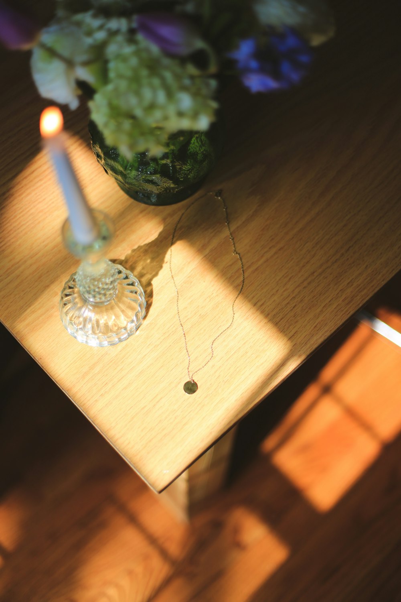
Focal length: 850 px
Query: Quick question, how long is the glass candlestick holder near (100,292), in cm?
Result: 13.3
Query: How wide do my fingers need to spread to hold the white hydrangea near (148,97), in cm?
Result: 8.9
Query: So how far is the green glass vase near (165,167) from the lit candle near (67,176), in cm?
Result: 18.3
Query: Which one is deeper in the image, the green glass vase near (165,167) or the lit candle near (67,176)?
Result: green glass vase
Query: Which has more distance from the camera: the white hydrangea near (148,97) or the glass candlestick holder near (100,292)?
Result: glass candlestick holder
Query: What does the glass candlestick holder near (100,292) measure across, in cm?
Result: 7.9
